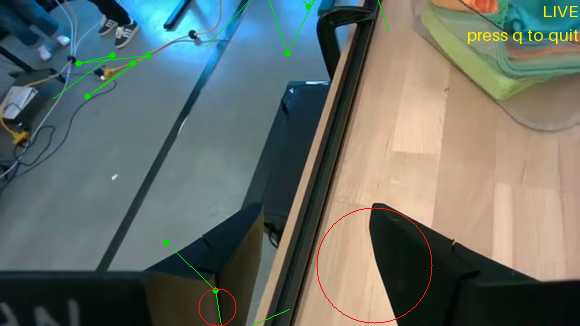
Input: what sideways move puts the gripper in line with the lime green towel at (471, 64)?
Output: Best guess: 181 mm right.
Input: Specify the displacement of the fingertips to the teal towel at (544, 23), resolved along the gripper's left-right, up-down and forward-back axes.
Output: Travel 234 mm right, 90 mm up and 218 mm forward.
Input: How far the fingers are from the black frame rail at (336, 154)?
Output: 213 mm.
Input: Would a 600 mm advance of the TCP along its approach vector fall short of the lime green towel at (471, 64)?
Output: No.
